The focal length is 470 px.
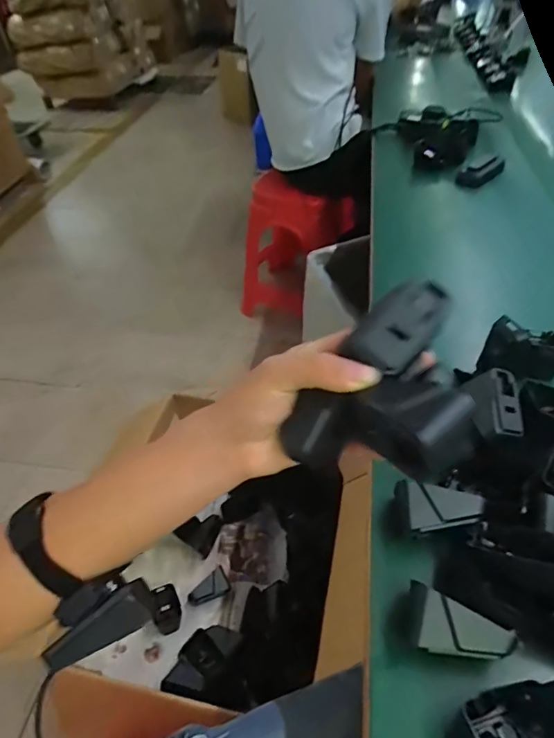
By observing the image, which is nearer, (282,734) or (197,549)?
(282,734)

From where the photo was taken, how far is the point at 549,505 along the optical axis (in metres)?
0.356

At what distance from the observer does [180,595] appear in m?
0.797

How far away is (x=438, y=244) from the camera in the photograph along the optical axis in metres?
0.885

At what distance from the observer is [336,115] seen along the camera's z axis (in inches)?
53.74

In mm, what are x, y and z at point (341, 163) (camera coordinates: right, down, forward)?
(198, -635, 1447)

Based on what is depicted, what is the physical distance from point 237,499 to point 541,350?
0.573 m

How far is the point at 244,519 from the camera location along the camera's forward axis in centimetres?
86.8

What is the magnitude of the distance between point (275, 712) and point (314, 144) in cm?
132.0

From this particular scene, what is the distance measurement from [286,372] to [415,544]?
20.1cm

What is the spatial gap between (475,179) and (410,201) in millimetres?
123

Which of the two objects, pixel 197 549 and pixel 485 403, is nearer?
pixel 485 403

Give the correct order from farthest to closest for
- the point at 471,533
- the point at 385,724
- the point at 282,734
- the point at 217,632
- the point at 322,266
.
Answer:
the point at 322,266, the point at 217,632, the point at 282,734, the point at 471,533, the point at 385,724

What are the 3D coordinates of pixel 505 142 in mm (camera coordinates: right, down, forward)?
(499, -493, 1021)

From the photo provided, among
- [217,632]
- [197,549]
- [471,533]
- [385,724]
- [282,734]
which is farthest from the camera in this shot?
[197,549]

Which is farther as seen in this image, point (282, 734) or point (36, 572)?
point (282, 734)

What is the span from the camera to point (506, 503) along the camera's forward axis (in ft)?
1.206

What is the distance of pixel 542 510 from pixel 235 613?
56.4cm

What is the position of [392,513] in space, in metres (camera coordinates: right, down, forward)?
(0.099, 0.124, 0.403)

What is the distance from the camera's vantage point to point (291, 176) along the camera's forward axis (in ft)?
4.800

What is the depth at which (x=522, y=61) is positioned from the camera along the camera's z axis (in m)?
1.506

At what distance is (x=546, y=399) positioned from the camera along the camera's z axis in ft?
1.534

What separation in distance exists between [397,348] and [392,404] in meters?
0.038
